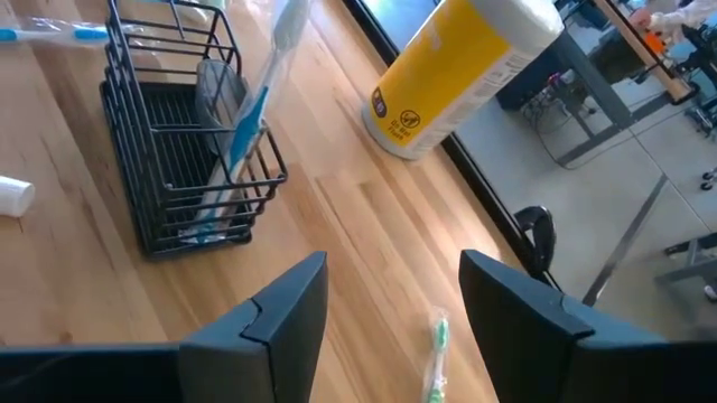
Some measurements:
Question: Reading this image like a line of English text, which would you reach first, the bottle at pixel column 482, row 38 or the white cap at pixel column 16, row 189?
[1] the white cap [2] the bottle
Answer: [1] the white cap

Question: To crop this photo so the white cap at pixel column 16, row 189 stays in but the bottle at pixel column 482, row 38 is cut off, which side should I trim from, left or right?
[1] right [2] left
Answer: [1] right

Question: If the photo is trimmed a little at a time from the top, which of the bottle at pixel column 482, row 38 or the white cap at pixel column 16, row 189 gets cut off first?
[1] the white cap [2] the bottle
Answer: [2] the bottle

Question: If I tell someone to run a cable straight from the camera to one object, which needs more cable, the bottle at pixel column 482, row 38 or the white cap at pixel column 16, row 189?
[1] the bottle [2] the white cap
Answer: [1] the bottle

